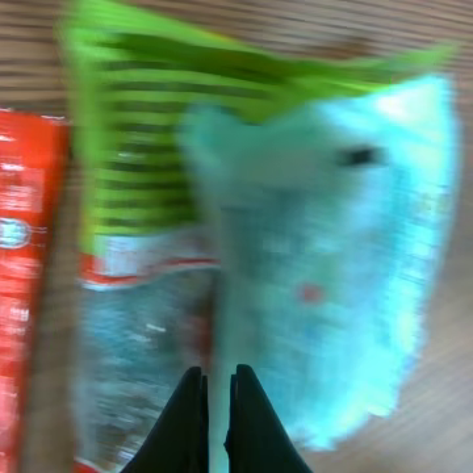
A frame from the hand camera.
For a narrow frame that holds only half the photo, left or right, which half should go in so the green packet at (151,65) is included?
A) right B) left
B
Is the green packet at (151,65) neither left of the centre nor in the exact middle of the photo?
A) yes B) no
B
